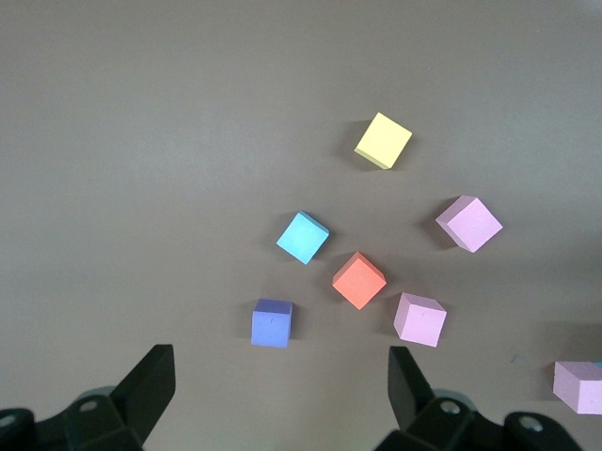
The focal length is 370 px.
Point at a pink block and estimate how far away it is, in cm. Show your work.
Pixel: (578, 380)
Edge pixels: (577, 362), (577, 412)
Size in the image = 412 − 362 = 50 px
Actual size ≈ 8.3 cm
Depth = focal length × actual size ÷ size in the image = 370 × 8.3 ÷ 50 = 61.4 cm
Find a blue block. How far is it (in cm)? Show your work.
Pixel: (304, 235)
Edge pixels: (291, 254), (315, 221)
Size in the image = √((315 − 291)² + (254 − 221)²) = 41 px
Actual size ≈ 6.4 cm
Depth = focal length × actual size ÷ size in the image = 370 × 6.4 ÷ 41 = 57.8 cm
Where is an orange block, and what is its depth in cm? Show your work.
Pixel: (358, 281)
Edge pixels: (344, 296), (373, 265)
Size in the image = √((373 − 344)² + (296 − 265)²) = 42 px
Actual size ≈ 6.7 cm
Depth = focal length × actual size ÷ size in the image = 370 × 6.7 ÷ 42 = 59.0 cm
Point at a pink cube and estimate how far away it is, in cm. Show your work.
Pixel: (467, 221)
Edge pixels: (452, 205), (485, 241)
Size in the image = √((485 − 452)² + (241 − 205)²) = 49 px
Actual size ≈ 7.5 cm
Depth = focal length × actual size ÷ size in the image = 370 × 7.5 ÷ 49 = 56.6 cm
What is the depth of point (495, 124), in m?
0.591
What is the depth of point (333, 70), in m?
0.593
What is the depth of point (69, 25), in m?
0.605
